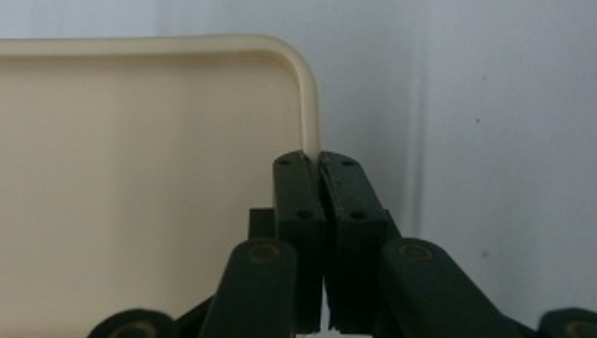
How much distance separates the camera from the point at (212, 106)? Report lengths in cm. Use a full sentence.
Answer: The distance between the lens and the point at (212, 106) is 9.9 centimetres.
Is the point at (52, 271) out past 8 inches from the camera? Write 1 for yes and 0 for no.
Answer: 0
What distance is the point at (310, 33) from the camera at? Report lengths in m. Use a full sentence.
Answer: The depth of the point at (310, 33) is 0.160 metres.
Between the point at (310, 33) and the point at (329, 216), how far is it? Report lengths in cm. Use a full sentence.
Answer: Taking depth into account, the point at (329, 216) and the point at (310, 33) are 10.0 centimetres apart.
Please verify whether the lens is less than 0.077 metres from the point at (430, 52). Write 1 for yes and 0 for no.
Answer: 0
